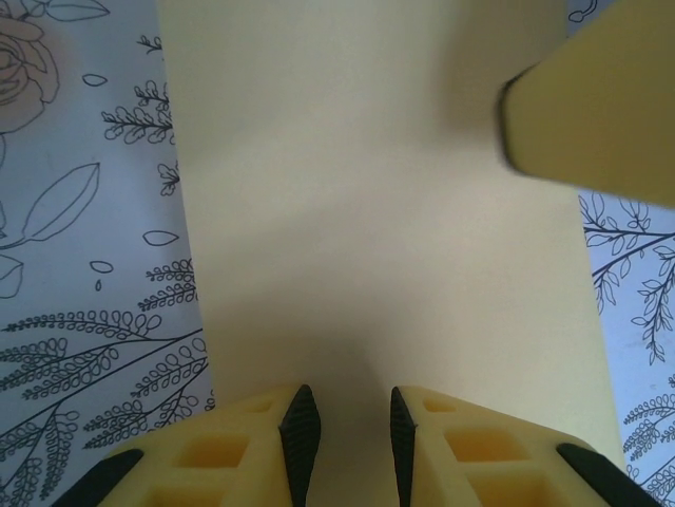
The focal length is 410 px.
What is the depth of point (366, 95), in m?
0.099
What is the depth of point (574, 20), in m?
0.115
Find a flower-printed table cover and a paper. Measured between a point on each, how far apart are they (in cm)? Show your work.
Flower-printed table cover: at (103, 363), depth ≈ 8.5 cm
Paper: at (373, 256), depth ≈ 9.8 cm
Difference across the image ≈ 6.2 cm
Depth difference = 9.8 − 8.5 = 1.3 cm
Distance = √(difference across the image² + depth difference²) = √(6.2² + 1.3²) = 6.3 cm
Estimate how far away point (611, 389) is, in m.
0.110
